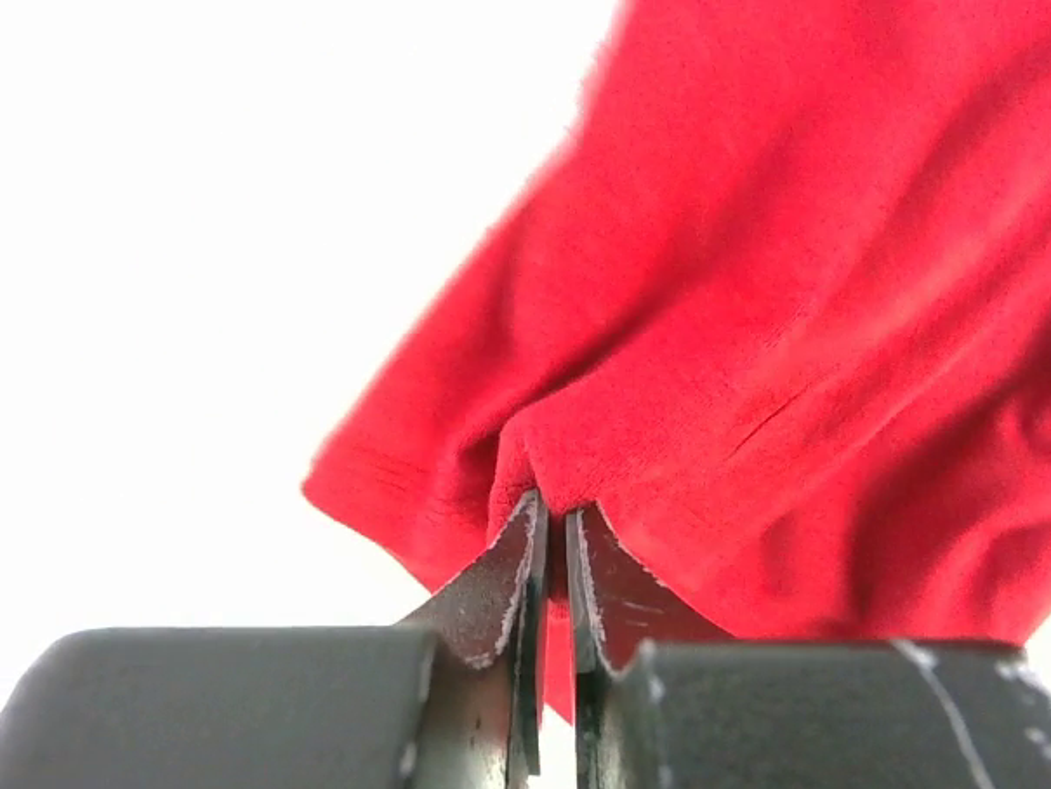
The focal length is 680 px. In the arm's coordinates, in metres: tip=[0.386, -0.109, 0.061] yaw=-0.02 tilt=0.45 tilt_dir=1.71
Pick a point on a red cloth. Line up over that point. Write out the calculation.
Red cloth: pixel (789, 320)
Where the gripper would land: (572, 415)
Offset right in the image ≈ 0.052 m
Offset up in the image ≈ 0.034 m
Image right, in the arm's axes = (cos(yaw), sin(yaw)) = (cos(-0.02), sin(-0.02)) = (1.000, -0.020)
Image up, in the arm's axes = (-sin(yaw), cos(yaw)) = (0.020, 1.000)
Move = offset right · image right + offset up · image up = 0.052 · (1.000, -0.020) + 0.034 · (0.020, 1.000) = (0.053, 0.033) m
Goal = tip + move = (0.386, -0.109) + (0.053, 0.033) = (0.439, -0.076) m
Length of the move = √(0.053² + 0.033²) = 0.062 m
Lined up already (within 0.02 m)? 0.062 ≥ 0.02, so no
